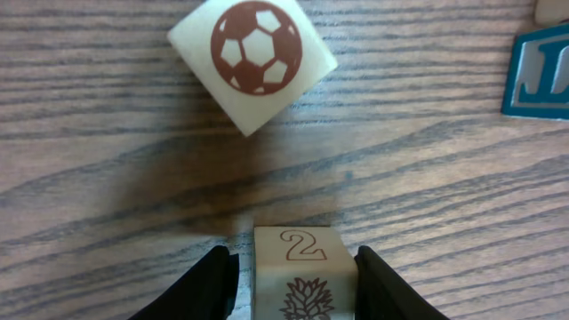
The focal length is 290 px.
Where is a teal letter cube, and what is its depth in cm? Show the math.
Location: (543, 72)
Endpoints: (535, 31), (535, 117)
Apparent size = 117 − 31 = 86 px
Actual size ≈ 3.0 cm
Distance = focal length × actual size / apparent size = 290 × 3.0 / 86 = 10.1 cm
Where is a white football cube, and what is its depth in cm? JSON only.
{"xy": [253, 53], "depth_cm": 6.8}
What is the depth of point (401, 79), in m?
0.10
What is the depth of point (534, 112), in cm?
9.9
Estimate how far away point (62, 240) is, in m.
0.10
